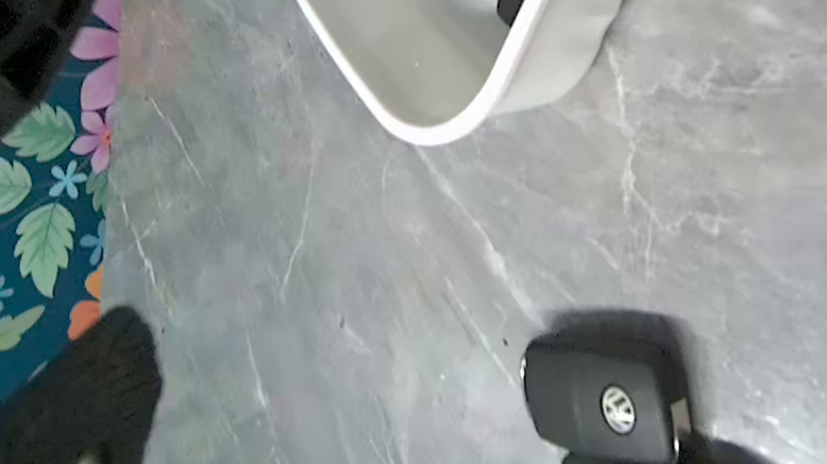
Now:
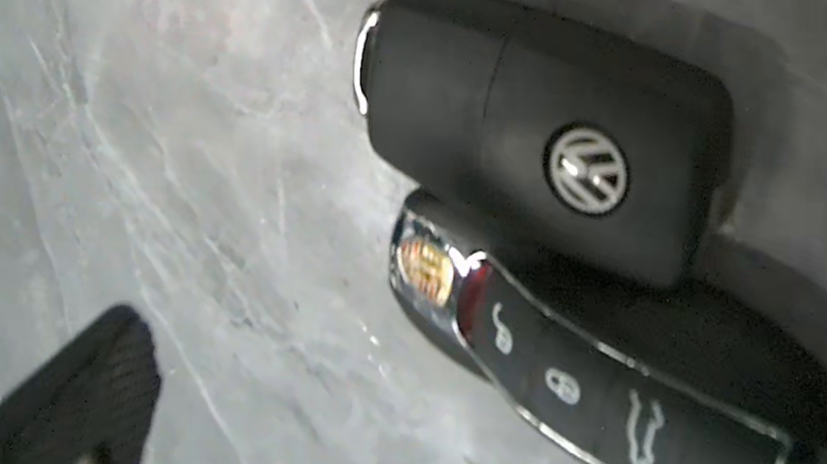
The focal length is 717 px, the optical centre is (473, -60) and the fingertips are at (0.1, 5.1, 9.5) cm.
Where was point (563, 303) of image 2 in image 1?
out of view
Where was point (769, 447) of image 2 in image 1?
out of view
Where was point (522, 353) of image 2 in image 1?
out of view
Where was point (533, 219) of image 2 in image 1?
[607, 447]
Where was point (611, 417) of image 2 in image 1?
out of view
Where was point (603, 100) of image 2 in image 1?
[614, 369]
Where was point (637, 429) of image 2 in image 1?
out of view
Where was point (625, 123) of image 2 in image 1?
[625, 377]
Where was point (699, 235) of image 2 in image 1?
[673, 427]
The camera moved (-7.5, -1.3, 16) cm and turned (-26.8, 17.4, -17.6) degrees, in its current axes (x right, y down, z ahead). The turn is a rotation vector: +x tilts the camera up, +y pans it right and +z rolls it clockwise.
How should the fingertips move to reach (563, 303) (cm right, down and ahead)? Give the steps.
Same point in image 1: out of view, so can't triangulate
Depth: about 10.9 cm
Right of the camera: about 1.4 cm
Down from the camera: about 5.2 cm
From the fingertips = (right, down, depth) - fingertips = (1.4, 5.2, 10.9) - (0.1, 5.1, 9.5) = (1.3, 0.1, 1.4) cm
Between the fingers? maybe
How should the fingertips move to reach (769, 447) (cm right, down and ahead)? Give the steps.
Same point in image 1: out of view, so can't triangulate
Depth: about 9.3 cm
Right of the camera: about 3.8 cm
Down from the camera: about 6.2 cm
From the fingertips = (right, down, depth) - fingertips = (3.8, 6.2, 9.3) - (0.1, 5.1, 9.5) = (3.7, 1.1, -0.2) cm
Between the fingers? maybe
